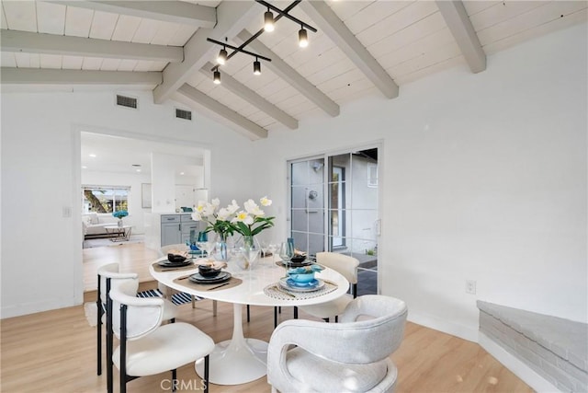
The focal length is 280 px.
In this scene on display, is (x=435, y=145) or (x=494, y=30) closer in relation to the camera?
(x=494, y=30)

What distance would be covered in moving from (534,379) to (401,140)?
2.20 m

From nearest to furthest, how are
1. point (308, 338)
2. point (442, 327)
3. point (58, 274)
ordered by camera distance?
1. point (308, 338)
2. point (442, 327)
3. point (58, 274)

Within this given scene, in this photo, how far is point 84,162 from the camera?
7996 millimetres

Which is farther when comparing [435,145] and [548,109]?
[435,145]

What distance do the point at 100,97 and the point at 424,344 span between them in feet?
15.1

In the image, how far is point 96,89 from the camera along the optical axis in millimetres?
3479

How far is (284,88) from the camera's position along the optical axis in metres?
3.54

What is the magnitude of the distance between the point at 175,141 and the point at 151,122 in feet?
1.34

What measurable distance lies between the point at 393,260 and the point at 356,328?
7.30 feet

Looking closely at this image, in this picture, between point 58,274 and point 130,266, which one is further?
point 130,266

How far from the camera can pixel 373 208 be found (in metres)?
3.32

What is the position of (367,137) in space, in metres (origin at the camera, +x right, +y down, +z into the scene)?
(0.88, -0.70, 3.31)

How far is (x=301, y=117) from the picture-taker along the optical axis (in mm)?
4137

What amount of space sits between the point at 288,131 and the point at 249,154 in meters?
1.05

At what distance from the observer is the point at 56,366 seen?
82.7 inches

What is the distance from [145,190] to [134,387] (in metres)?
9.90

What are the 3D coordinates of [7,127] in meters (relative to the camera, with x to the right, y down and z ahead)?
(-3.08, -0.74, 2.98)

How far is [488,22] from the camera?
211 cm

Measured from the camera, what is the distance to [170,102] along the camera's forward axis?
420 centimetres

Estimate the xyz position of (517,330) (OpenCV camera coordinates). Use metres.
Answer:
(1.62, 0.97, 2.01)

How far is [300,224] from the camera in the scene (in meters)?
4.36

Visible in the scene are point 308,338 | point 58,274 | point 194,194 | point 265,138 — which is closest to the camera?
point 308,338
